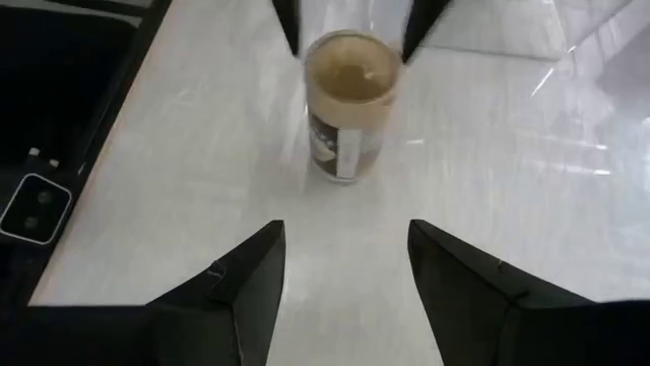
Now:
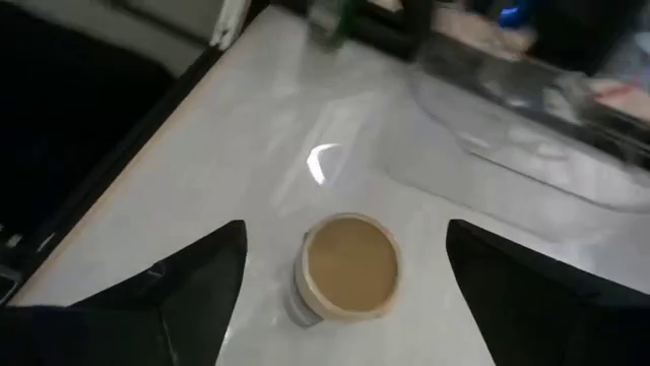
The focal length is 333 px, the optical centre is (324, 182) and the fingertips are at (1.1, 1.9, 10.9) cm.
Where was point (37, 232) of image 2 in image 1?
[71, 161]
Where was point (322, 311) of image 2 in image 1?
[337, 120]
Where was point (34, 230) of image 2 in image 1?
[68, 160]
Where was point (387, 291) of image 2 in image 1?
[390, 78]
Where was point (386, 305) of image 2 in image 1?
[392, 90]
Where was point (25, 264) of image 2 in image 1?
[73, 186]
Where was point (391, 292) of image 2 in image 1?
[394, 80]
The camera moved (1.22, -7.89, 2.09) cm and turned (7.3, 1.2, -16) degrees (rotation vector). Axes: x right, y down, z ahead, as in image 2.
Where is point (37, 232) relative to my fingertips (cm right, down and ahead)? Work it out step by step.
In image 1: (71, 161)
Lens distortion: small
Corrected for the turn = (71, 161) rotated by (-7.3, -1.2, 16) degrees = (73, 133)
Disparity in y = 133 - 232 = -99 px
Pixels from centre = 133 - 182 = -49 px
Depth = (focal length × move down - pixels from centre × move ahead) / disparity = (333 × (-7.89) - (-49) × 2.09) / (-99) = (-2627.37 - (-102.41)) / (-99) = -2524.96 / (-99) = 25.5 cm
Right of the camera ≈ -22.4 cm
Down from the camera ≈ 3.9 cm
Offset = (right, down, depth) - fingertips = (-22.4, 3.9, 25.5) - (1.1, 1.9, 10.9) = (-23.5, 2.0, 14.6) cm
Between the fingers? no
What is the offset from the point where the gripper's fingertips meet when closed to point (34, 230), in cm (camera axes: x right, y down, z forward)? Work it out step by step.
In image 1: (68, 160)
Lens distortion: small
Corrected for the turn = (68, 160) rotated by (-7.3, -1.2, 16) degrees = (71, 131)
Disparity in y = 131 - 230 = -99 px
Pixels from centre = 131 - 182 = -51 px
Depth = (focal length × move down - pixels from centre × move ahead) / disparity = (333 × (-7.89) - (-51) × 2.09) / (-99) = (-2627.37 - (-106.59)) / (-99) = -2520.78 / (-99) = 25.5 cm
Right of the camera ≈ -22.6 cm
Down from the camera ≈ 3.8 cm
Offset = (right, down, depth) - fingertips = (-22.6, 3.8, 25.5) - (1.1, 1.9, 10.9) = (-23.7, 1.9, 14.6) cm
Between the fingers? no
